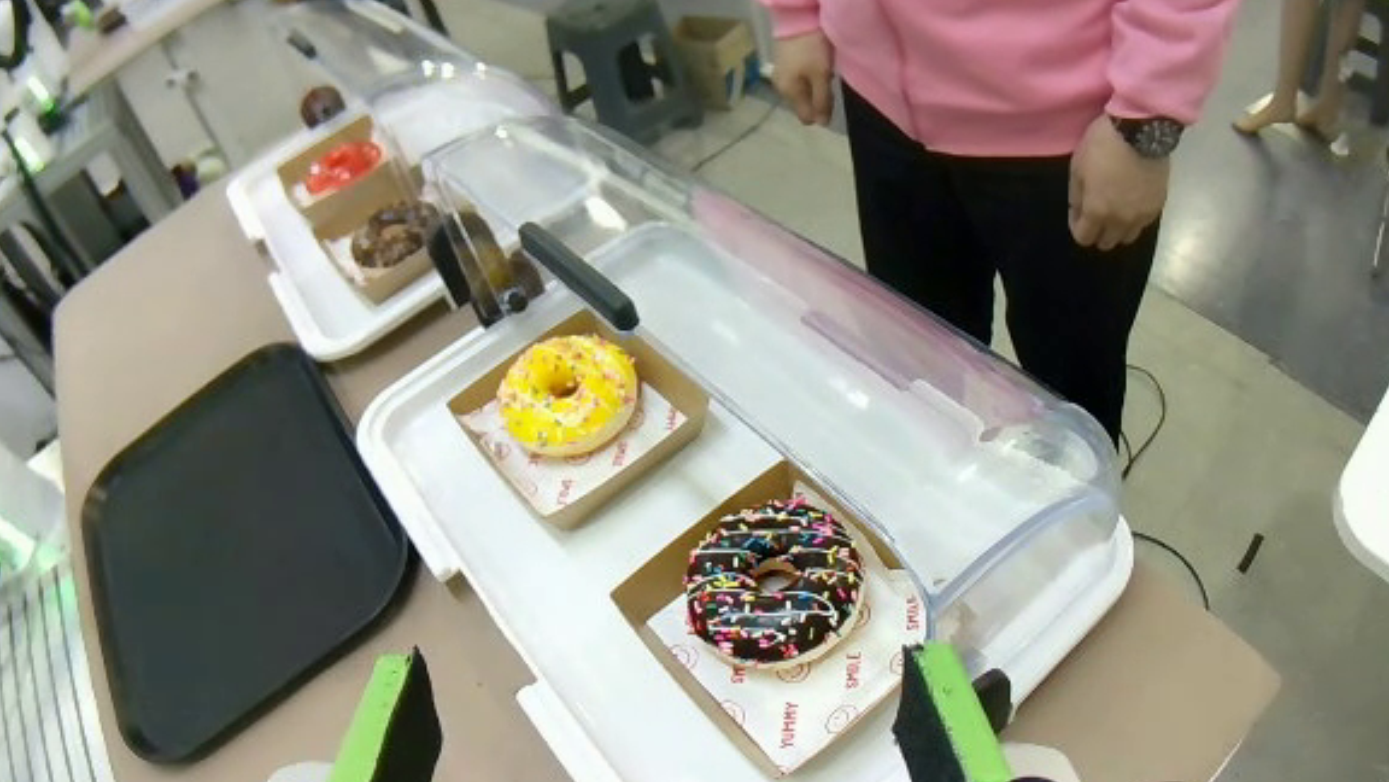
Query: Without touching the camera, which way should the black tray at (247, 549) be moved sideways so that it's centred horizontally in the frame?
(A) left
(B) right
Result: (B) right
Query: Left or right: which way does the yellow donut travel to reach the black tray at (247, 549) in this shot?
(A) left
(B) right
Result: (A) left
Query: With respect to the image's vertical axis, is the black tray at (247, 549) displaced down or up from the yellow donut?
(A) down
(B) up
Result: (A) down
Query: Estimate the width of the yellow donut: is it above 60 millimeters?
(A) Yes
(B) No
Result: (A) Yes
